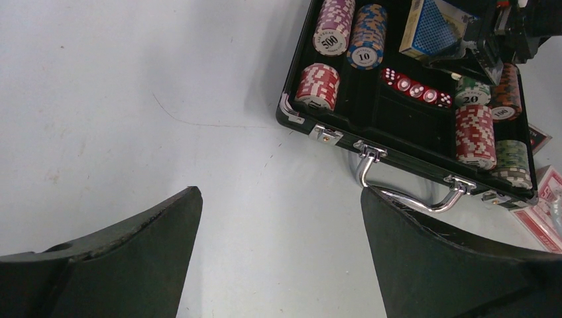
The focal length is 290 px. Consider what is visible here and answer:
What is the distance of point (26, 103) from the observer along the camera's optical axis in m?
0.238

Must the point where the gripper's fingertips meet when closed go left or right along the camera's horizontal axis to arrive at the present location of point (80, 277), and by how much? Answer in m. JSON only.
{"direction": "left", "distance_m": 0.042}

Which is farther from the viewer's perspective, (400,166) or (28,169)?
(400,166)

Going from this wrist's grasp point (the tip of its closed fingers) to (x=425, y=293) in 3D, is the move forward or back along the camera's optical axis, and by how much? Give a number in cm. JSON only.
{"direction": "back", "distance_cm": 6.6}

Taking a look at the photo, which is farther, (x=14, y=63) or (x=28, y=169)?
(x=14, y=63)

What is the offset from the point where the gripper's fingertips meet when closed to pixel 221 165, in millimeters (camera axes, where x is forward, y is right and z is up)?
(113, -55, 13)

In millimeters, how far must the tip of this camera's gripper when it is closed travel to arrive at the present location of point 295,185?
126

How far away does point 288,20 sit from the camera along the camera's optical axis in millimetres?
350

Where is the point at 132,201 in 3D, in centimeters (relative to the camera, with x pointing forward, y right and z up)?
(23.2, -12.3, -3.4)

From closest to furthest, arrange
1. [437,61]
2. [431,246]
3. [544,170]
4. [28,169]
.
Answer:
1. [431,246]
2. [28,169]
3. [437,61]
4. [544,170]

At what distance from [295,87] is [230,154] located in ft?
0.299

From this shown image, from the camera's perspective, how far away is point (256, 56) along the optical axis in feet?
1.043

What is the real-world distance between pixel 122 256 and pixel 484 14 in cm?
27.9

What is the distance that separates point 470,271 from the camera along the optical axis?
0.062 meters

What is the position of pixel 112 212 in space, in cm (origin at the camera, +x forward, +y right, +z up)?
(22.5, -13.5, -4.2)

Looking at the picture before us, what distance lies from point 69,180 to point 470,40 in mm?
334

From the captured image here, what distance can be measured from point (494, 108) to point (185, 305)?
1.297ft

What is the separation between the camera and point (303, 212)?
266 mm

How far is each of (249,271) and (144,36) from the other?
0.254 metres

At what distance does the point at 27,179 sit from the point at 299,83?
0.792 ft

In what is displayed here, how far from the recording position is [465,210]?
31.6 cm

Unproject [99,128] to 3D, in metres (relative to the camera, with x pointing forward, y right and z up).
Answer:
(0.246, -0.160, 0.027)

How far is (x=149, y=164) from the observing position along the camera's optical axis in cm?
24.6

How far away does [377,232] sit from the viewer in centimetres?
12.3

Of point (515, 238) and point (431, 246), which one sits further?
point (515, 238)

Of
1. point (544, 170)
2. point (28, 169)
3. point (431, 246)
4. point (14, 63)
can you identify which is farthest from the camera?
point (544, 170)

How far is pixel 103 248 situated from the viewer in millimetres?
72
